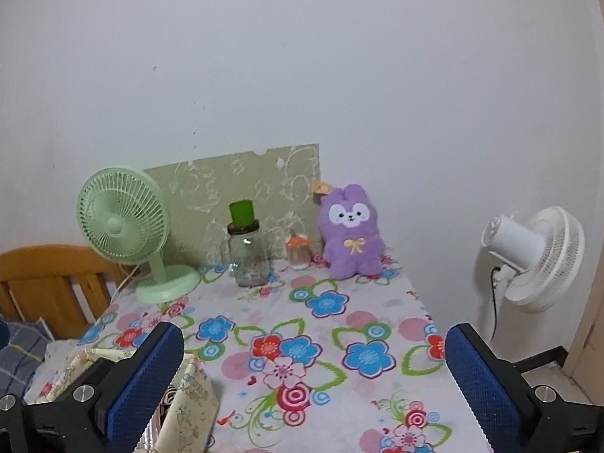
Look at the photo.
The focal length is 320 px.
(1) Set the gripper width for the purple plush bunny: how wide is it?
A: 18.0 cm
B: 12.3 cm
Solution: B
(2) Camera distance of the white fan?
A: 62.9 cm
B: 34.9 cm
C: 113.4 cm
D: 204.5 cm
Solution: A
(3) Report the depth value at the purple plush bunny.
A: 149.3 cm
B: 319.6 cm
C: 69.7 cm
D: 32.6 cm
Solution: C
